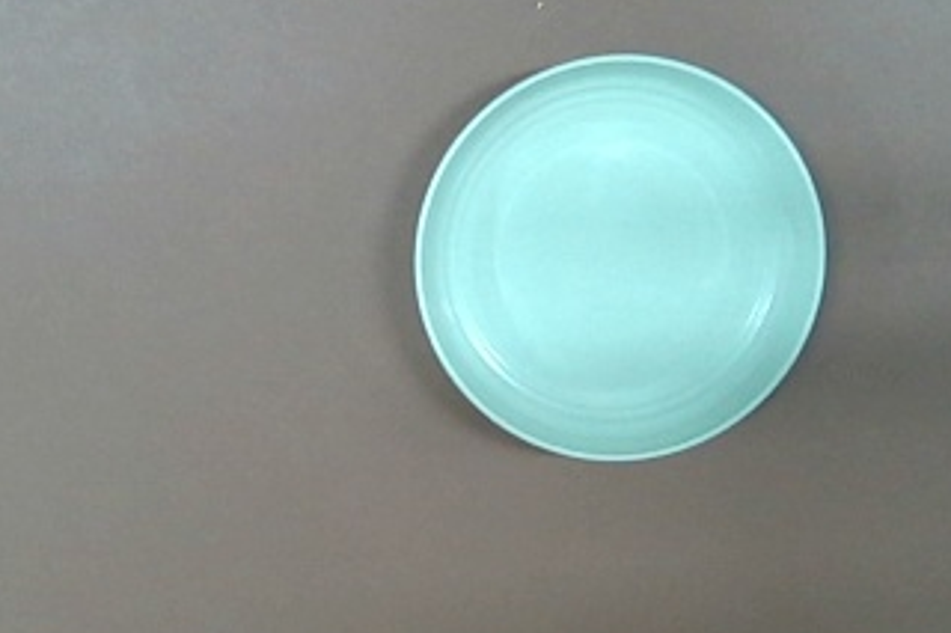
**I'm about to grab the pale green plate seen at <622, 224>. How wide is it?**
18.4 cm

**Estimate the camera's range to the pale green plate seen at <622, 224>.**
53.5 cm

